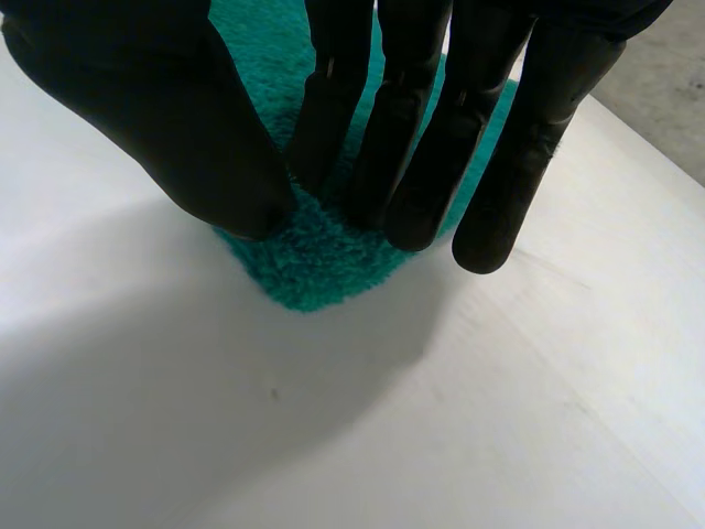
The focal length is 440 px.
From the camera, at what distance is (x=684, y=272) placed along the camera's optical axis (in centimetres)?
29.6

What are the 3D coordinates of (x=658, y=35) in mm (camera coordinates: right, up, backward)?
(384, 279, -533)

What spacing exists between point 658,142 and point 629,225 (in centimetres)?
35.7

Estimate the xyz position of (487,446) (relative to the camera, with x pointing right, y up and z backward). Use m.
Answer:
(0.046, -0.062, -0.143)

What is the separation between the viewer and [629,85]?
566mm

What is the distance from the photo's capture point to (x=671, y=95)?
541 mm

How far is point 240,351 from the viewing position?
0.131m

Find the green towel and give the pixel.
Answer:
(320, 258)

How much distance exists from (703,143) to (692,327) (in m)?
0.428

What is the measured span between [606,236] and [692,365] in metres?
0.088

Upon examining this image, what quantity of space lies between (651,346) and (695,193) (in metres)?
0.390

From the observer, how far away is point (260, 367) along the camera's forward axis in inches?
5.15

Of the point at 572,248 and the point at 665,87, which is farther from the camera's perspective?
the point at 665,87

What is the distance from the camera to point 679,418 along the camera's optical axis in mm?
185

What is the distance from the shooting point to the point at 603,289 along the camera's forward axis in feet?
0.705

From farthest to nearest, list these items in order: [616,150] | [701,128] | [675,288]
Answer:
[701,128], [616,150], [675,288]

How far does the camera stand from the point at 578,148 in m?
0.372

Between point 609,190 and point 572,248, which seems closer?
point 572,248
